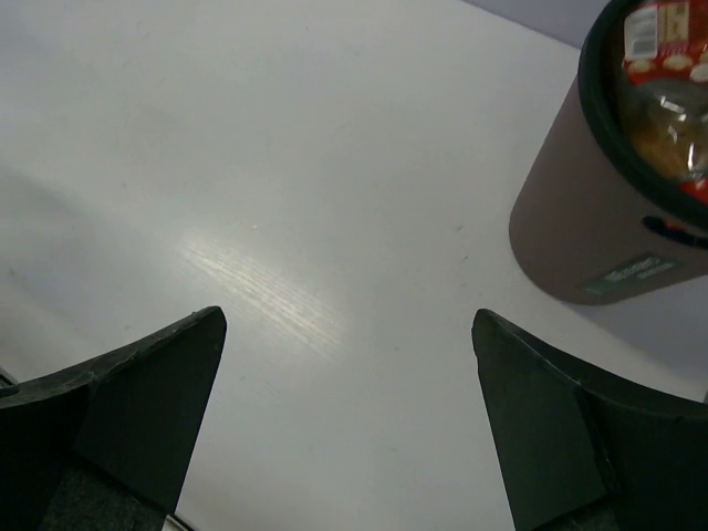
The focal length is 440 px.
**How much more distant from the viewpoint is the surface at 325,83 than the surface at 520,267?**
8.8 cm

**Of the surface at 141,55 and the surface at 627,416, which is a longer way from the camera?**
the surface at 141,55

**I'm checking: the surface at 142,229 further than 40 cm from the camera?**
yes

**Which of these two is further from the camera: the surface at 538,181, the surface at 415,240?**
the surface at 415,240

